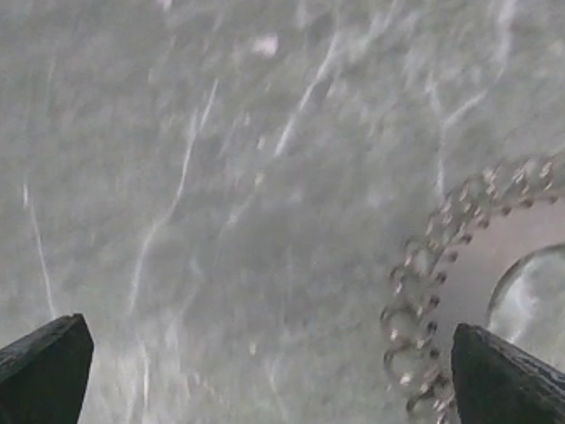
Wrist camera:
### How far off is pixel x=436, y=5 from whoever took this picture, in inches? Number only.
14.4

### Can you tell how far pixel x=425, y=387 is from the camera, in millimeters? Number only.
267

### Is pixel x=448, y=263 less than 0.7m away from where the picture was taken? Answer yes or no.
Yes

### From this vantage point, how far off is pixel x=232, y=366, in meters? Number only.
0.277

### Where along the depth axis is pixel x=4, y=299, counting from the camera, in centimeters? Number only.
29.9

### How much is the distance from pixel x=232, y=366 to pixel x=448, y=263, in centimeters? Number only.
10.5

